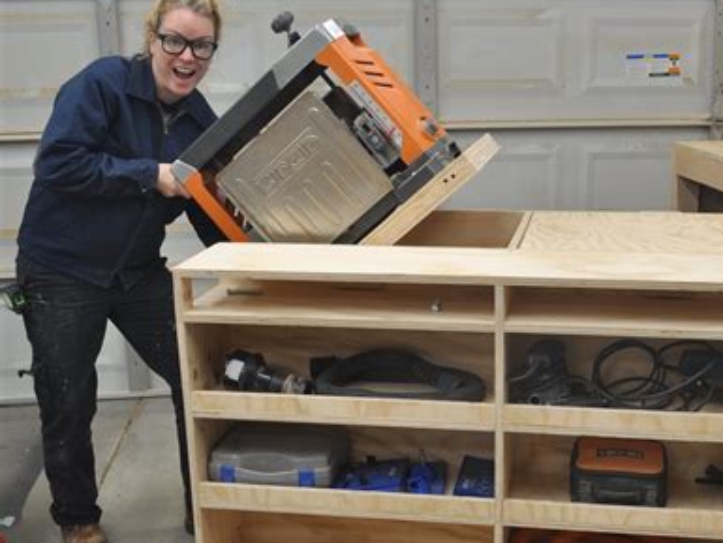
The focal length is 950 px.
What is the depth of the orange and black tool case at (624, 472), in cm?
199.2
